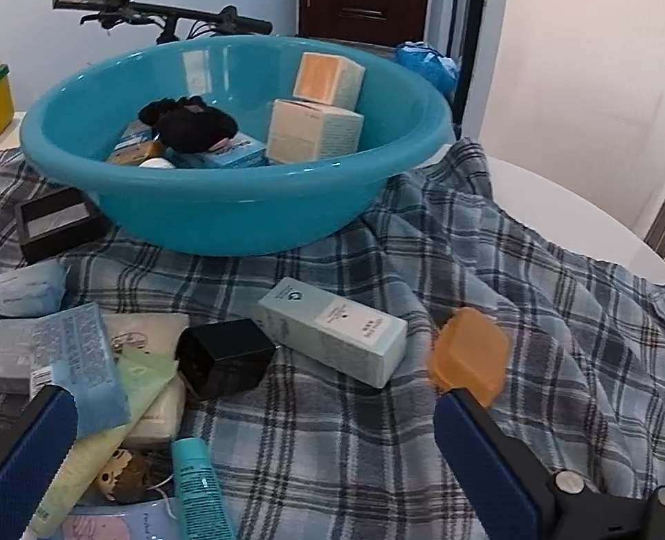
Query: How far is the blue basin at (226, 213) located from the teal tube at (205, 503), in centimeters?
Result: 15.5 cm
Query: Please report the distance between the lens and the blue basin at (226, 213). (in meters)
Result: 0.235 m
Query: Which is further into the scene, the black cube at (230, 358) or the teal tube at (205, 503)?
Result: the black cube
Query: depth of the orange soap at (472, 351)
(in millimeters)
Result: 211 mm
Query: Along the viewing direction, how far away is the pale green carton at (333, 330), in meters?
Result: 0.213 m
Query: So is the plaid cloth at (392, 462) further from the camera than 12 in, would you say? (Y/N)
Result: N
